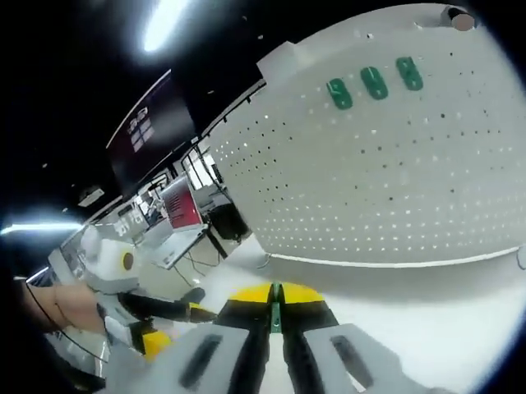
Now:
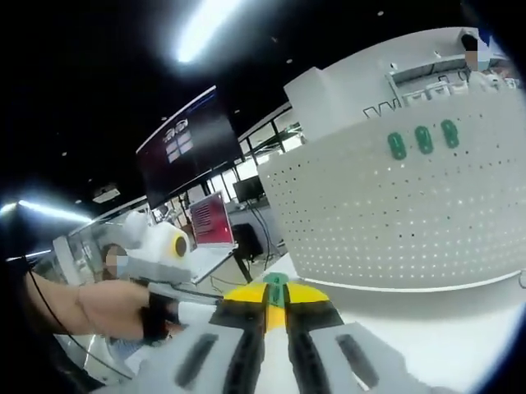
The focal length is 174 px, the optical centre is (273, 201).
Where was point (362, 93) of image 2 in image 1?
hidden
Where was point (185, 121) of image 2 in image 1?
[145, 108]
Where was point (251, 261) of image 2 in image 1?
[237, 241]
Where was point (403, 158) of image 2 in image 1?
[349, 106]
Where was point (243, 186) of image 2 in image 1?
hidden
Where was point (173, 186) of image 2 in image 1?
[141, 175]
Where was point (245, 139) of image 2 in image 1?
[222, 119]
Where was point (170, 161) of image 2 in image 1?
[135, 150]
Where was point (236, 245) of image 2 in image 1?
[205, 226]
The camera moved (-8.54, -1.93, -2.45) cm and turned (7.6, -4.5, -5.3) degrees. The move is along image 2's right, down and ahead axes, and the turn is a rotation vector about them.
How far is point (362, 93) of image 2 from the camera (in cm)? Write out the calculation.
Match in image 1: hidden, so can't triangulate
Estimated depth ≈ 198.6 cm
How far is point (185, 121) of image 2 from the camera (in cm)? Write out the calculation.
Match in image 1: (145, 108)
Lens distortion: too large to triangulate
Estimated depth ≈ 61.4 cm
